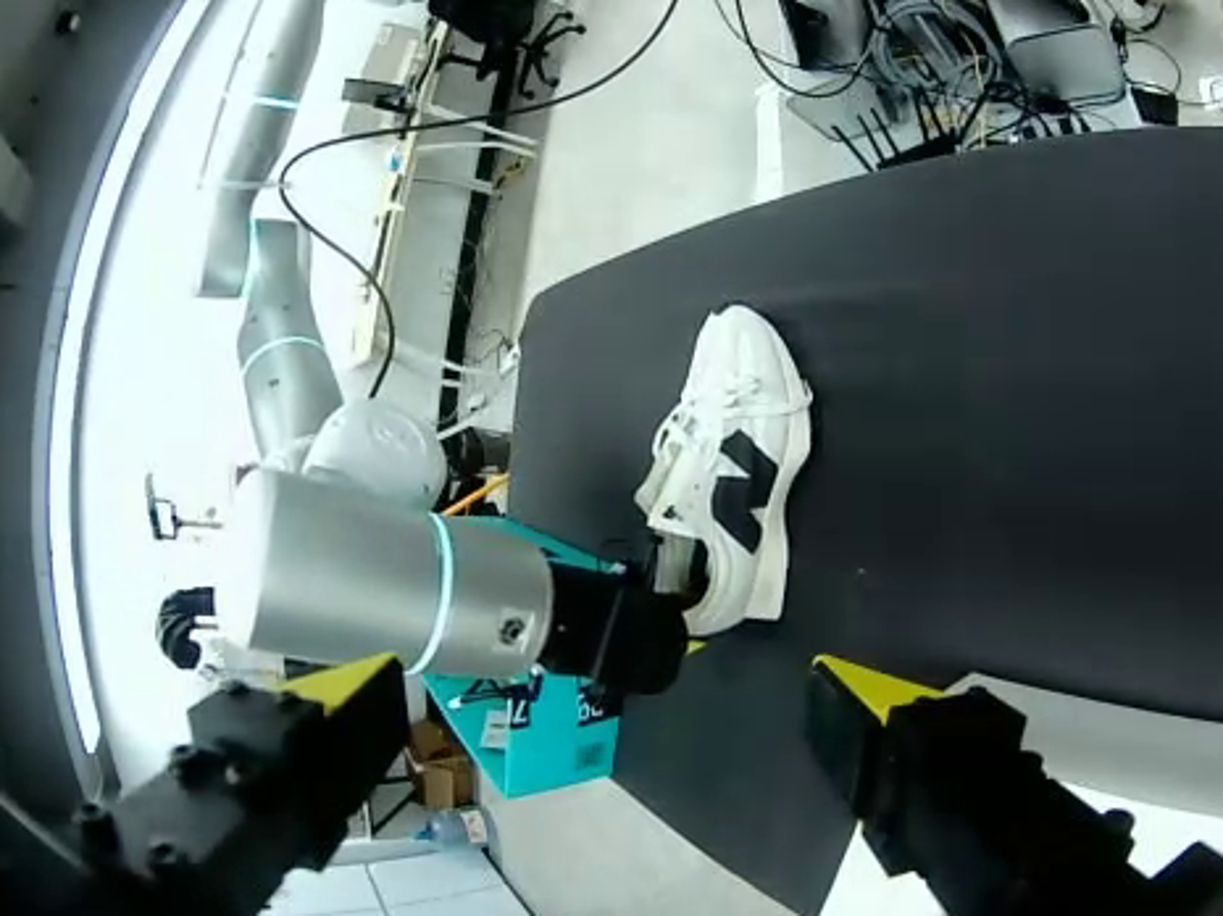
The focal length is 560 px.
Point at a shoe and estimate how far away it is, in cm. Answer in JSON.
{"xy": [729, 451], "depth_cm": 43.7}
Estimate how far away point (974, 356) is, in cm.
33.4
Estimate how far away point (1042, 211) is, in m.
0.273
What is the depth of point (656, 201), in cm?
191.1
